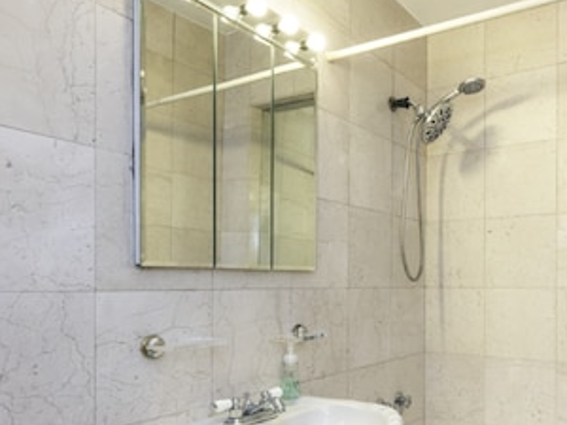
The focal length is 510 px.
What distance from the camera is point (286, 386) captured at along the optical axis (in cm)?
152

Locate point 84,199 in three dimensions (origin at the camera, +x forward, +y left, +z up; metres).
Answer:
(1.20, 0.40, 0.02)

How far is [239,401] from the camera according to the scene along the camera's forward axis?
54.7 inches

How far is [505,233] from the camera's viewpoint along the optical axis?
2.07m

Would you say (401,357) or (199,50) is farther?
(401,357)

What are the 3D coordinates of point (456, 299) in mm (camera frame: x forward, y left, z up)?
(2181, -790, -394)

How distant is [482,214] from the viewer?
215 centimetres

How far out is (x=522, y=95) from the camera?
210 centimetres

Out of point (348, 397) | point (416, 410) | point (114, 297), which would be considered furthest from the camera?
point (416, 410)

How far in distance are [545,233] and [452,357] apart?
2.28ft

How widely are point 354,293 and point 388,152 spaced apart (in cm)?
63

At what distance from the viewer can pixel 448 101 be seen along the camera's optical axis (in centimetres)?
209

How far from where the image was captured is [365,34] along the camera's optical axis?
2.07m

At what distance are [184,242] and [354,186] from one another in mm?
782

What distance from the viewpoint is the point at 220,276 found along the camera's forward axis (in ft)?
4.71

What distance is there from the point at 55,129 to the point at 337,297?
100 cm

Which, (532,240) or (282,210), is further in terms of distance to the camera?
(532,240)

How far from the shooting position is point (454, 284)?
2.20 m

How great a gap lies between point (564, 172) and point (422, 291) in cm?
80

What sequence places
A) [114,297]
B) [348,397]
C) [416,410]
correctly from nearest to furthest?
[114,297], [348,397], [416,410]

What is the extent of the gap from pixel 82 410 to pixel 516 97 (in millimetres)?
1960

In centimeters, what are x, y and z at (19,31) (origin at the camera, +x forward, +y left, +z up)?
(115, 47, 33)

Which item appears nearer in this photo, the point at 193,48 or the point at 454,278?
the point at 193,48
